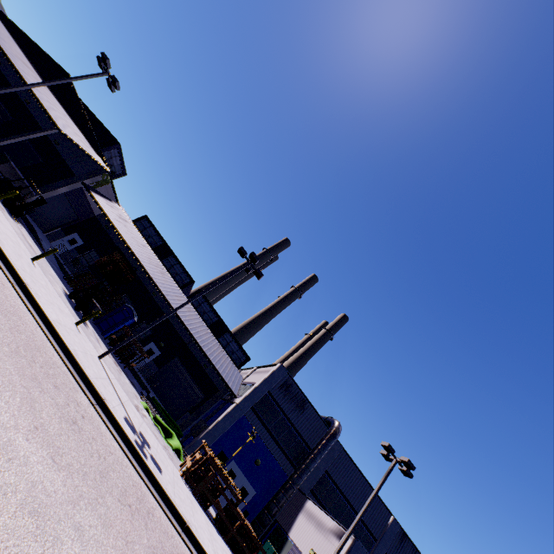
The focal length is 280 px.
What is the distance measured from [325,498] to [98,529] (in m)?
23.4

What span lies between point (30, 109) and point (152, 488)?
112 ft

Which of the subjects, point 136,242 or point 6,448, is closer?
point 6,448

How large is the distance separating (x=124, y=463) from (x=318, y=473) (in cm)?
1957

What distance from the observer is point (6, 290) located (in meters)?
8.61

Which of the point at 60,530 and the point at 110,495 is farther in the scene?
the point at 110,495

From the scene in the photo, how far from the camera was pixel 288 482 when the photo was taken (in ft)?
69.1

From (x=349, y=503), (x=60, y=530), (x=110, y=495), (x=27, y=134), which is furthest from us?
(x=349, y=503)

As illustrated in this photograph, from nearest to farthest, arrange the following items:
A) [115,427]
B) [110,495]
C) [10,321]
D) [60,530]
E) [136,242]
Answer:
[60,530] < [110,495] < [10,321] < [115,427] < [136,242]

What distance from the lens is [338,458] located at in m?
23.9

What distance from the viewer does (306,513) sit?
19078 millimetres

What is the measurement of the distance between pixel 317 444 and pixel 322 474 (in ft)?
8.94

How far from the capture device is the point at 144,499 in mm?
8055

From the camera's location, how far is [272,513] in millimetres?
19844

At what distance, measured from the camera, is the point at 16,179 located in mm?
19266

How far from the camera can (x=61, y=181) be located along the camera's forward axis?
24672 millimetres

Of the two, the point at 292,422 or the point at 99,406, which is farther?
the point at 292,422

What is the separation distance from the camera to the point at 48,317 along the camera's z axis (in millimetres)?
9812

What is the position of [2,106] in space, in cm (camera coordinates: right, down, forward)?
(-2525, -1563, 2545)

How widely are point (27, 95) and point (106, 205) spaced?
12580 millimetres

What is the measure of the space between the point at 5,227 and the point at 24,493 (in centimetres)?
1444

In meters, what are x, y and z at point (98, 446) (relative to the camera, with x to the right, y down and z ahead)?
(-4.76, 4.51, 7.38)

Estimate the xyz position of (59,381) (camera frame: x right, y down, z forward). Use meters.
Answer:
(-6.12, 2.93, 7.79)
